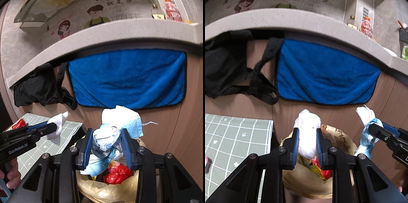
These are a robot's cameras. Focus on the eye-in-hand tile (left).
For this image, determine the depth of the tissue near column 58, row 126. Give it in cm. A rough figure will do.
~18 cm.

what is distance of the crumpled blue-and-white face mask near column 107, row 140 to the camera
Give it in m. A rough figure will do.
~0.11 m.

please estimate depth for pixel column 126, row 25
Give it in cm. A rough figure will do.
~17 cm.

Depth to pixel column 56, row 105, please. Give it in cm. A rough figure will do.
~43 cm.

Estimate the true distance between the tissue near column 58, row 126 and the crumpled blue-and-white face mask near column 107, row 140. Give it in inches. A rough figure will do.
~5 in.

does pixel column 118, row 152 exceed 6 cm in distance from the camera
Yes.

